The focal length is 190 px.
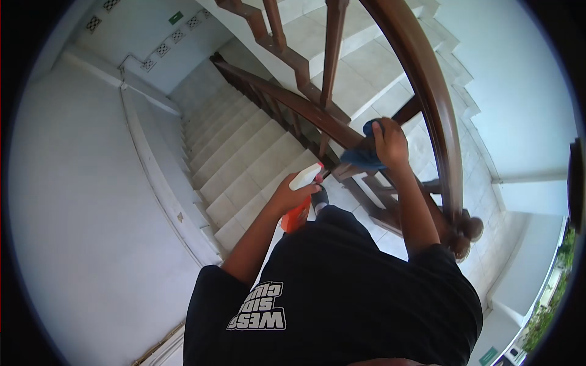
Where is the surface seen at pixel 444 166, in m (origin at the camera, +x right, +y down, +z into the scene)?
(0.405, -0.052, 0.390)

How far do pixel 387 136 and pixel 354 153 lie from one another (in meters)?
0.166

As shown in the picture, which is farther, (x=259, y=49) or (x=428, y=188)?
(x=259, y=49)

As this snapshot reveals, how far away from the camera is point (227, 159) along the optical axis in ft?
6.684

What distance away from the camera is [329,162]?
156.0cm

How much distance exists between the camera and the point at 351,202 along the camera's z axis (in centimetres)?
139.3

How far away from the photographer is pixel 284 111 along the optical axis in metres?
1.744

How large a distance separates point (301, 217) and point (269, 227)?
12.2 cm

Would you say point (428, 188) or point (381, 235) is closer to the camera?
point (428, 188)

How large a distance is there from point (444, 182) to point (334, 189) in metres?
0.976

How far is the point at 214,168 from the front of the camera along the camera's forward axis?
6.857 ft

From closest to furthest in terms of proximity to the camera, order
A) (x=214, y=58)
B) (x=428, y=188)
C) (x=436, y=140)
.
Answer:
(x=436, y=140), (x=428, y=188), (x=214, y=58)

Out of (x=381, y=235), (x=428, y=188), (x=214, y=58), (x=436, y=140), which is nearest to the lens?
(x=436, y=140)

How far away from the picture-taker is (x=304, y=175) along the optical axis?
16.96 inches

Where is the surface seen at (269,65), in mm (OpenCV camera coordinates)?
(-148, -671, 885)

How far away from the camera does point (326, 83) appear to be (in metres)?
0.647

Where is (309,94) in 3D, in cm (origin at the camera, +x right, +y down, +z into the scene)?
(6.8, -46.7, 87.9)

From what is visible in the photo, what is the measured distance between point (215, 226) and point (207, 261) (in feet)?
1.543

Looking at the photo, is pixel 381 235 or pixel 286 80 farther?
pixel 381 235

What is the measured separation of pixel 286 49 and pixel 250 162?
1.396 metres

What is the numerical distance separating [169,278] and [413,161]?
6.516 ft

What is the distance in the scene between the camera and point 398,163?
0.382m

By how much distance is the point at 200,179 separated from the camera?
207.3 centimetres
